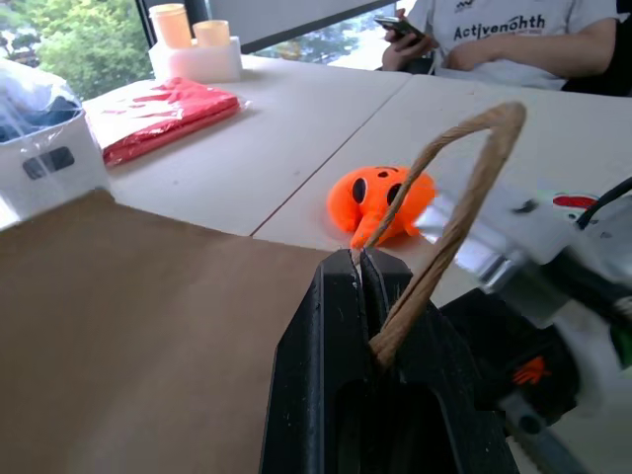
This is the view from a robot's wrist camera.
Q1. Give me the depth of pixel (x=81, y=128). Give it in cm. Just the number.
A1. 34.6

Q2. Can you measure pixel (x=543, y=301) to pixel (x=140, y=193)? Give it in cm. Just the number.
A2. 38.7

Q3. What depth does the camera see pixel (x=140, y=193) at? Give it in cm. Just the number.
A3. 40.7

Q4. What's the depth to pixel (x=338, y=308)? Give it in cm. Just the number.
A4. 6.5

